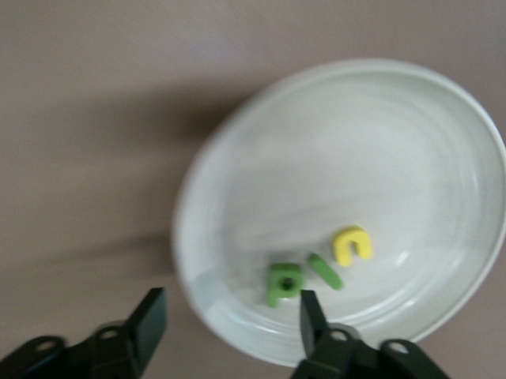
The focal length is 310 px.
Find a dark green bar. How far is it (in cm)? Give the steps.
Position in the image: (326, 272)
Endpoints: (309, 255), (341, 287)
Span in pixels = sqrt((341 - 309)^2 + (287 - 255)^2) = 45 px
Physical span ≈ 3.2 cm
Distance from the camera = focal length * physical span / span in pixels = 310 * 3.2 / 45 = 22.0 cm
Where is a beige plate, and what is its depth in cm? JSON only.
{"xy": [238, 181], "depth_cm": 18.0}
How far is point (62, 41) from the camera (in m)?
0.15
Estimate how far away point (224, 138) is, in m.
0.16
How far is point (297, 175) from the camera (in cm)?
18.3
